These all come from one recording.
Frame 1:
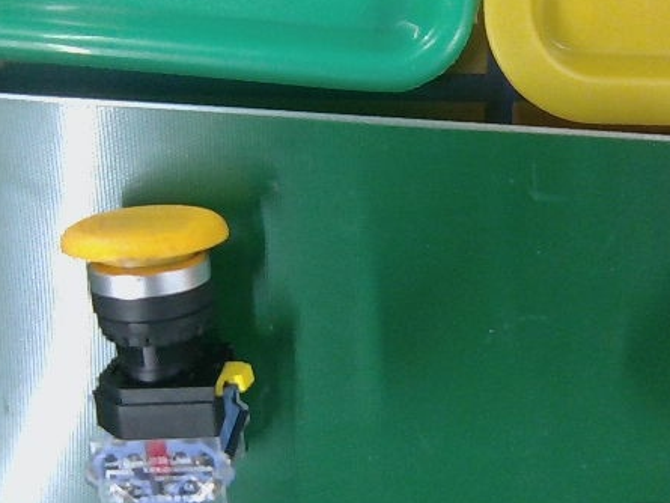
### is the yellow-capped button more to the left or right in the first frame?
left

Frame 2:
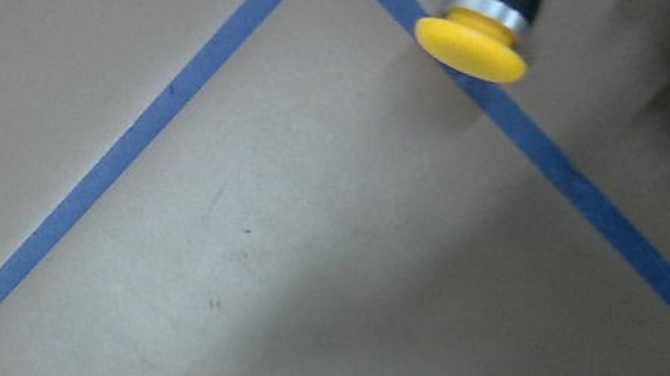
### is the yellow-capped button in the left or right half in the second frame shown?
right

